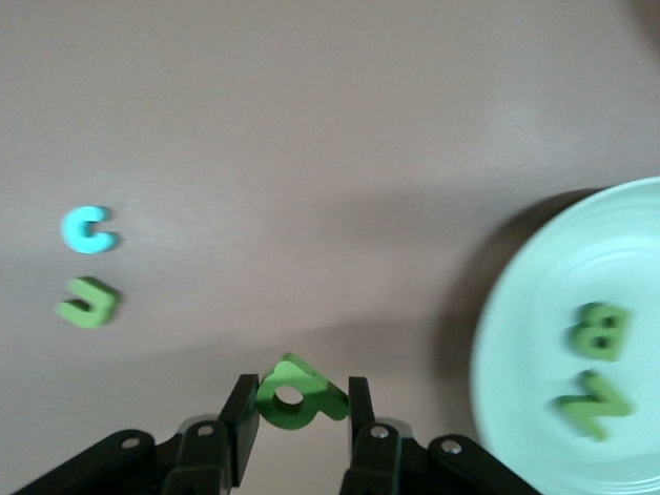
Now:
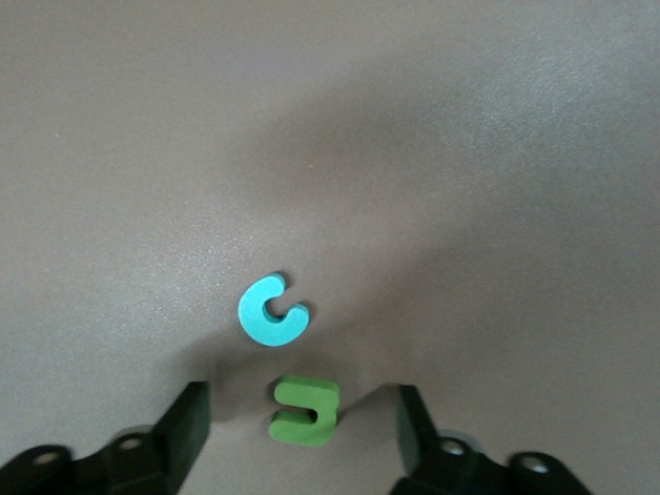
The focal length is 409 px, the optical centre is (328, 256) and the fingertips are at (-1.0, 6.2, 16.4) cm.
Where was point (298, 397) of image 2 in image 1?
[82, 291]
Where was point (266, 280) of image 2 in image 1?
[89, 207]
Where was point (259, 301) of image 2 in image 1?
[79, 219]
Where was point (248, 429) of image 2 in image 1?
[39, 300]
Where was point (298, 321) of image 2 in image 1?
[103, 242]
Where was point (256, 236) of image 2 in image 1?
[99, 181]
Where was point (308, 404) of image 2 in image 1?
[86, 298]
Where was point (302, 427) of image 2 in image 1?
[76, 311]
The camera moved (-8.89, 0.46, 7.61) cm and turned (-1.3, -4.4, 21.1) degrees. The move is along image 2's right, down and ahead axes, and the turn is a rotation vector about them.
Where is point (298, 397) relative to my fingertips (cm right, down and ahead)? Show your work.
Match in image 1: (82, 291)
Lens distortion: small
Without the rotation = (82, 291) rotated by (1.3, 4.4, -21.1) degrees = (149, 358)
Parallax in x = 149 - 298 = -149 px
Pixels from centre = 149 - 328 = -179 px
Depth = (focal length * move right - pixels from centre * move ahead) / parallax = (409 * (-8.89) - (-179) * 7.61) / (-149) = (-3636.01 - (-1362.19)) / (-149) = -2273.82 / (-149) = 15.3 cm
Right of the camera = (x - centre x) * depth / focal length = (298 - 328) * 15.3 / 409 = -1.1 cm
Down from the camera = (y - centre y) * depth / focal length = (397 - 256) * 15.3 / 409 = 5.3 cm
From the fingertips = (right, down, depth) - fingertips = (-1.1, 5.3, 15.3) - (-1.0, 6.2, 16.4) = (-0.1, -0.9, -1.1) cm
Between the fingers? maybe
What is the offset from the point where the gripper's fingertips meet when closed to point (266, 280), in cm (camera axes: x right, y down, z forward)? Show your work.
Match in image 1: (89, 207)
Lens distortion: small
Without the rotation = (89, 207) rotated by (1.3, 4.4, -21.1) degrees = (126, 280)
Parallax in x = 126 - 266 = -140 px
Pixels from centre = 126 - 328 = -202 px
Depth = (focal length * move right - pixels from centre * move ahead) / parallax = (409 * (-8.89) - (-202) * 7.61) / (-140) = (-3636.01 - (-1537.22)) / (-140) = -2098.79 / (-140) = 15.0 cm
Right of the camera = (x - centre x) * depth / focal length = (266 - 328) * 15.0 / 409 = -2.3 cm
Down from the camera = (y - centre y) * depth / focal length = (280 - 256) * 15.0 / 409 = 0.9 cm
From the fingertips = (right, down, depth) - fingertips = (-2.3, 0.9, 15.0) - (-1.0, 6.2, 16.4) = (-1.3, -5.3, -1.4) cm
Between the fingers? no
